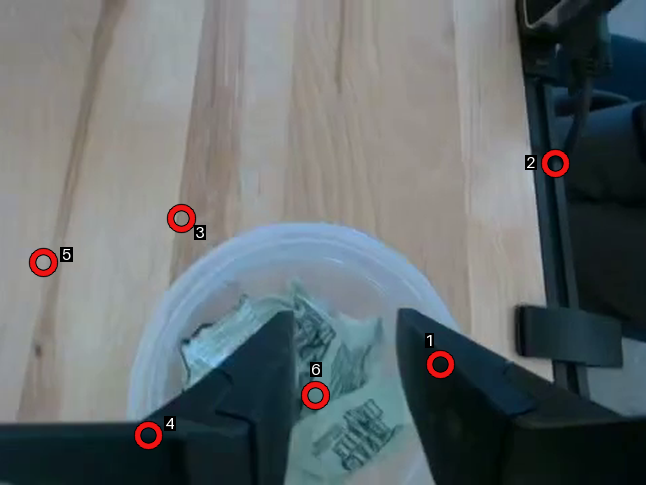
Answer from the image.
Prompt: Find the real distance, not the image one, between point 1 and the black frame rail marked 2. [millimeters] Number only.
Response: 209

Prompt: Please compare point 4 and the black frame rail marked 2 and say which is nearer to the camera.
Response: point 4

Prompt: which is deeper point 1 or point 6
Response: point 6

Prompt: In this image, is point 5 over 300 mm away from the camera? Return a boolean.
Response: false

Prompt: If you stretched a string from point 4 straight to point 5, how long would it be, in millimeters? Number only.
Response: 158

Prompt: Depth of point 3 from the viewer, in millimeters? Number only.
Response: 181

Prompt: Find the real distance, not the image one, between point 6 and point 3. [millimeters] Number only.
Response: 91

